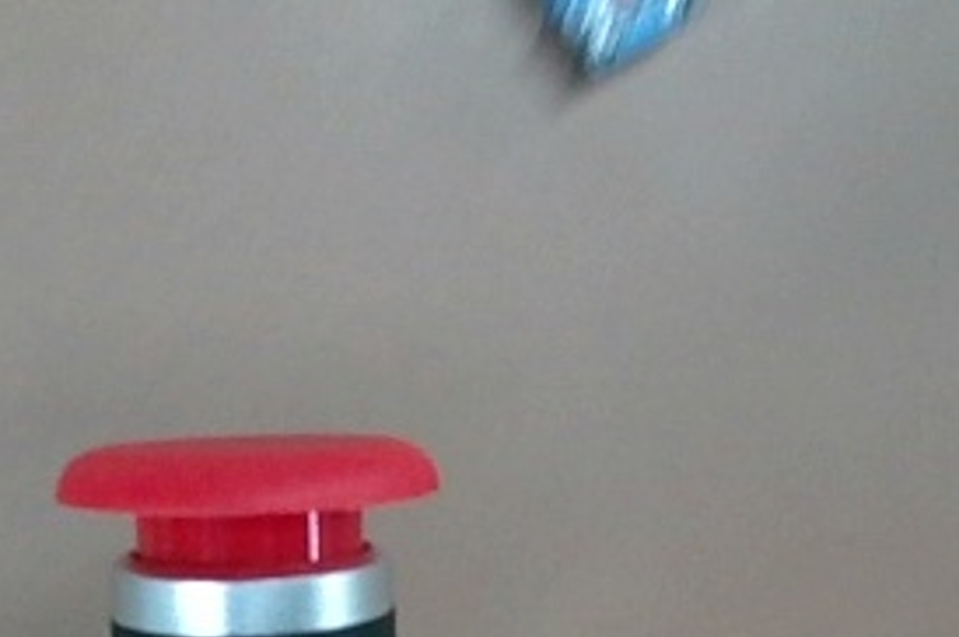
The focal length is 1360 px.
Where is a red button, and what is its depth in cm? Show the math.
Location: (225, 505)
Edges: (68, 505), (379, 505)
Apparent span = 379 - 68 = 311 px
Actual span ~ 3.5 cm
Distance from the camera = focal length * actual span / apparent span = 1360 * 3.5 / 311 = 15.3 cm
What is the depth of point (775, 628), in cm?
42.8
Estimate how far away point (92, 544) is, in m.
0.416
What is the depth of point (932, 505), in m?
0.419
